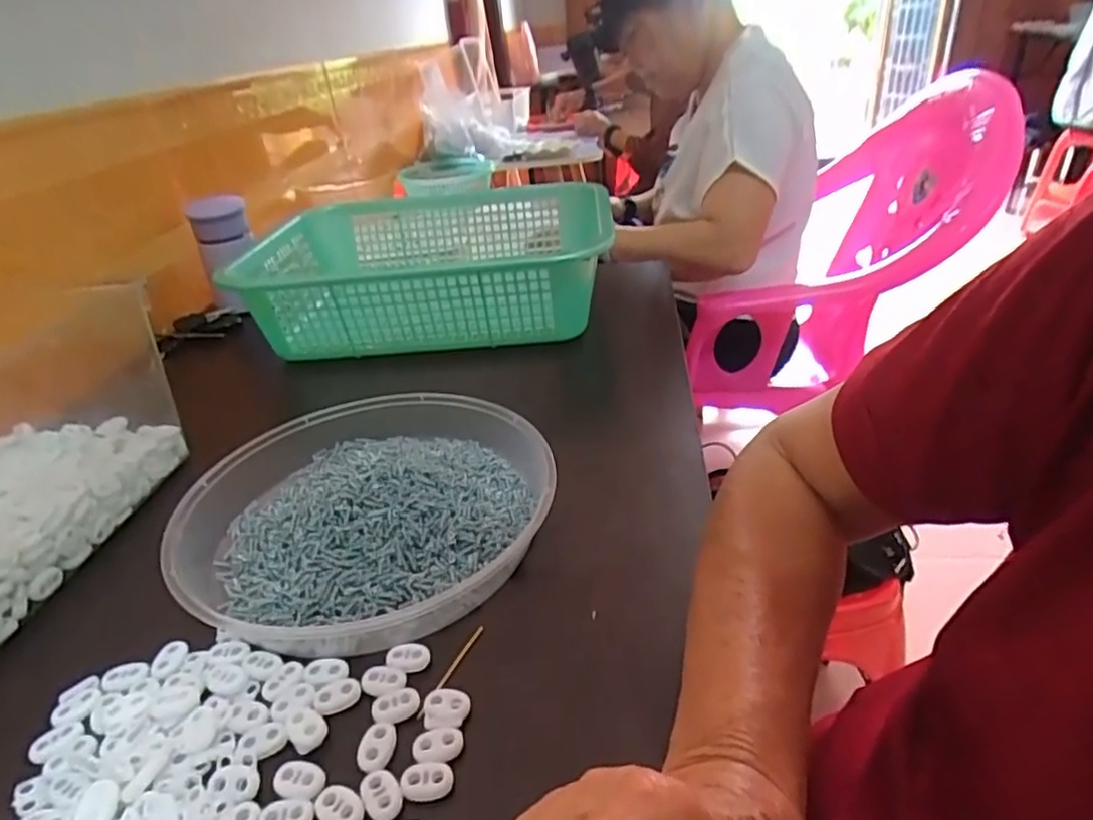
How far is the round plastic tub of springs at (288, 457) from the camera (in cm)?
42.0
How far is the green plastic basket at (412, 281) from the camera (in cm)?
73.6
